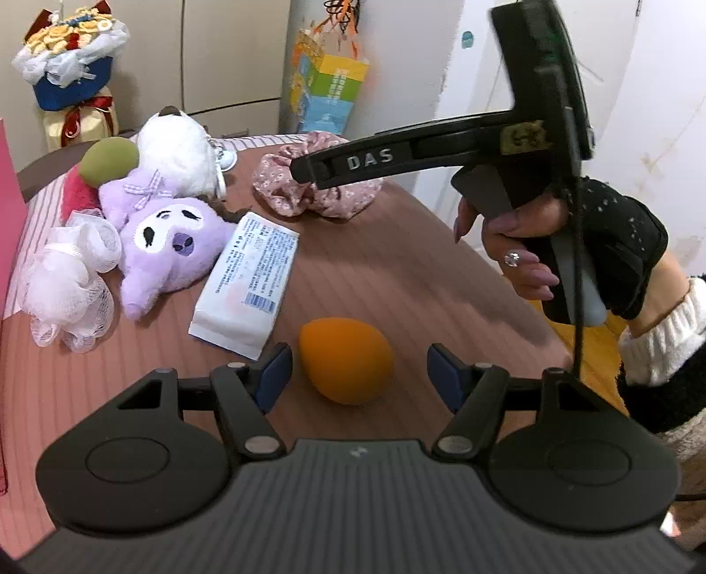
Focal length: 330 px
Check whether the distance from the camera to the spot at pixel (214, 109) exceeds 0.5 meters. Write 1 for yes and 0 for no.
1
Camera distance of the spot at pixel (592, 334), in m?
Looks like 1.141 meters.
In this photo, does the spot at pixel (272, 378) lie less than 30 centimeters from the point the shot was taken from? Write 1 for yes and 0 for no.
1
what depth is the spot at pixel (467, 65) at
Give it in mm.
Its depth is about 512 millimeters.
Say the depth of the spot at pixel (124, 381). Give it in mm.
Depth: 135 millimeters.
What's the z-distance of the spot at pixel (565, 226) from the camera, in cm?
The depth is 14.2 centimeters.
